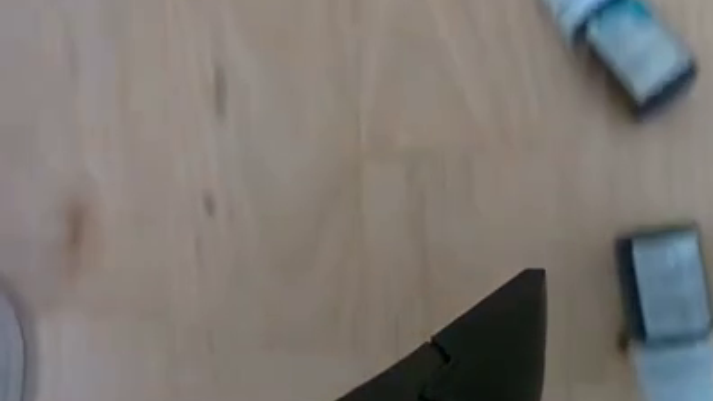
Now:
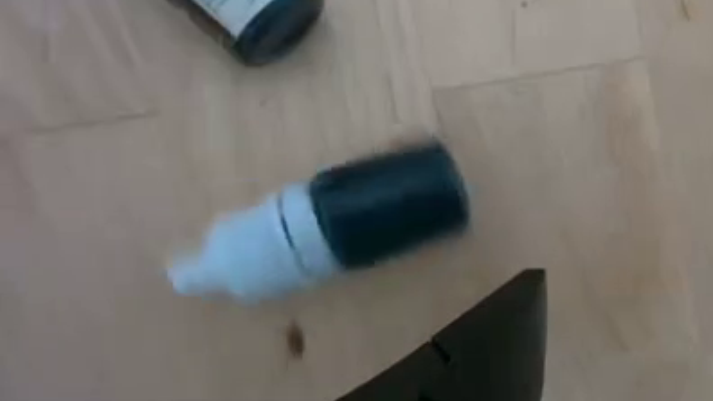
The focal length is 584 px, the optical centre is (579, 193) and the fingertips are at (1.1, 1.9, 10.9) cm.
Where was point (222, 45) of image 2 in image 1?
[624, 107]
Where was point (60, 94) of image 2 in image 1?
[499, 125]
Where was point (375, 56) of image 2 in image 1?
out of view
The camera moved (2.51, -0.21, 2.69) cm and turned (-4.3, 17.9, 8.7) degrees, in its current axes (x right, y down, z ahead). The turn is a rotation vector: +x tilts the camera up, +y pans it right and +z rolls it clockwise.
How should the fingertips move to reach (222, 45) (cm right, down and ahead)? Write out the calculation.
In image 1: (624, 107)
Lens distortion: small
Corrected for the turn = (624, 107) rotated by (4.3, -17.9, -8.7) degrees = (421, 66)
Shift in x = 421 - 222 = 199 px
Pixels from centre = 421 - 579 = -158 px
Depth = (focal length * move right - pixels from centre * move ahead) / shift = (584 * 2.51 - (-158) * 2.69) / 199 = (1465.84 - (-425.02)) / 199 = 1890.86 / 199 = 9.5 cm
Right of the camera = (x - centre x) * depth / focal length = (222 - 579) * 9.5 / 584 = -5.8 cm
Down from the camera = (y - centre y) * depth / focal length = (45 - 193) * 9.5 / 584 = -2.4 cm
Offset = (right, down, depth) - fingertips = (-5.8, -2.4, 9.5) - (1.1, 1.9, 10.9) = (-6.9, -4.3, -1.4) cm
Between the fingers? no
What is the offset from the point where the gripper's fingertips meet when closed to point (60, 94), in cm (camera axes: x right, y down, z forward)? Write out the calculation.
In image 1: (499, 125)
Lens distortion: small
Corrected for the turn = (499, 125) rotated by (4.3, -17.9, -8.7) degrees = (282, 100)
Shift in x = 282 - 60 = 222 px
Pixels from centre = 282 - 579 = -297 px
Depth = (focal length * move right - pixels from centre * move ahead) / shift = (584 * 2.51 - (-297) * 2.69) / 222 = (1465.84 - (-798.93)) / 222 = 2264.77 / 222 = 10.2 cm
Right of the camera: about -9.2 cm
Down from the camera: about -1.8 cm
Offset = (right, down, depth) - fingertips = (-9.2, -1.8, 10.2) - (1.1, 1.9, 10.9) = (-10.3, -3.7, -0.7) cm
Between the fingers? no
